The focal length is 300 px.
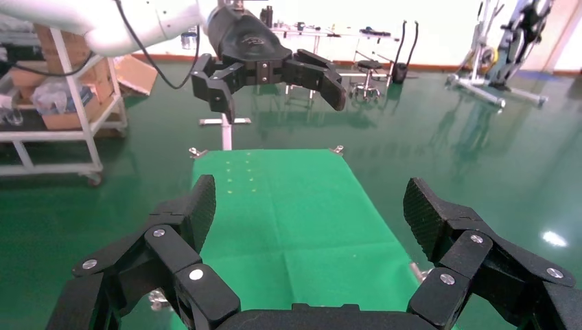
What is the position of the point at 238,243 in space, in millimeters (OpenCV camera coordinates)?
(-161, 221, 885)

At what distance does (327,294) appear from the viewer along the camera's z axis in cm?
73.7

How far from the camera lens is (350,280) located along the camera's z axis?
76.7 cm

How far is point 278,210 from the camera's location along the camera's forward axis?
3.281ft

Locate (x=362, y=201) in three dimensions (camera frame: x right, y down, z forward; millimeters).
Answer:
(238, 112, 1023)

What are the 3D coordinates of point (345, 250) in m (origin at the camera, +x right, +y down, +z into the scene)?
(0.149, 0.233, 0.850)

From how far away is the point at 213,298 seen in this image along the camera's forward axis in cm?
7.4

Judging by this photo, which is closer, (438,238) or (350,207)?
(438,238)

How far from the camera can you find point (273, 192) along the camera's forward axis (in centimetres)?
107.7

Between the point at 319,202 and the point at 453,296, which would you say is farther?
the point at 319,202

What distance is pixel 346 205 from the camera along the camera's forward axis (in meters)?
1.01

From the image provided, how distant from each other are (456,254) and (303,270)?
0.75 metres

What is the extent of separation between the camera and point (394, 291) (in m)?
0.74

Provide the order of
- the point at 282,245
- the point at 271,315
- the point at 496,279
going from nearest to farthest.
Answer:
the point at 271,315 → the point at 496,279 → the point at 282,245

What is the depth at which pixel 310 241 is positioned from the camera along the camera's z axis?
88.0 centimetres

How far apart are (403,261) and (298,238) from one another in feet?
0.97

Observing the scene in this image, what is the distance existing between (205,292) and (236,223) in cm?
90.2

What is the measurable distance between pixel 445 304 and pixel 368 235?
2.812 feet

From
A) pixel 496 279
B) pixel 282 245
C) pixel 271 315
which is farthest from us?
pixel 282 245

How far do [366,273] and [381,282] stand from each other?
0.133 ft

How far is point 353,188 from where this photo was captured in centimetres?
108.2

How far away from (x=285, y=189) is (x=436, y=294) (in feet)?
3.35

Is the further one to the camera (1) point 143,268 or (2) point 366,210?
(2) point 366,210
